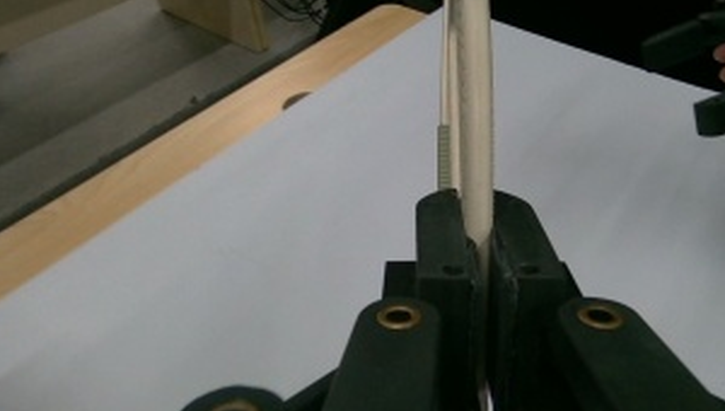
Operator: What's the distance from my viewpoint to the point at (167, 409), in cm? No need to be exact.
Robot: 34 centimeters.
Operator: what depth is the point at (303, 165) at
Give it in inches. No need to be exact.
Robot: 19 inches.
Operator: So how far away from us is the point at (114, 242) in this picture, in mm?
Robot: 445 millimeters.
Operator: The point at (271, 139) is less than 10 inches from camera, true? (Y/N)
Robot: N.
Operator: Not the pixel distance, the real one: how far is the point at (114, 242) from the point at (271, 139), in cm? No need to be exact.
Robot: 16 centimeters.
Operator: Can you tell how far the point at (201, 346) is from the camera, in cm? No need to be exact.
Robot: 37 centimeters.
